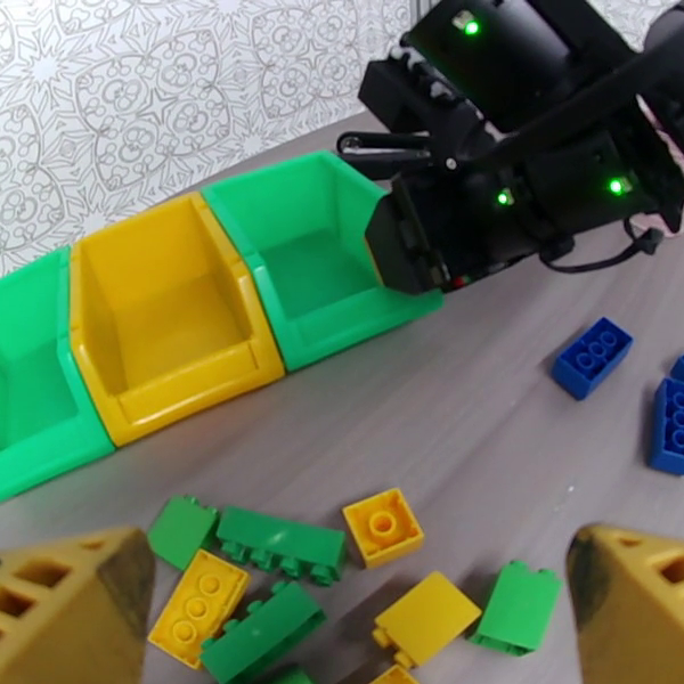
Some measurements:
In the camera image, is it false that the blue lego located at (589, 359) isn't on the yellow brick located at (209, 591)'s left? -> no
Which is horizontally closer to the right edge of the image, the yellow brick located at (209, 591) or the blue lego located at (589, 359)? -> the blue lego
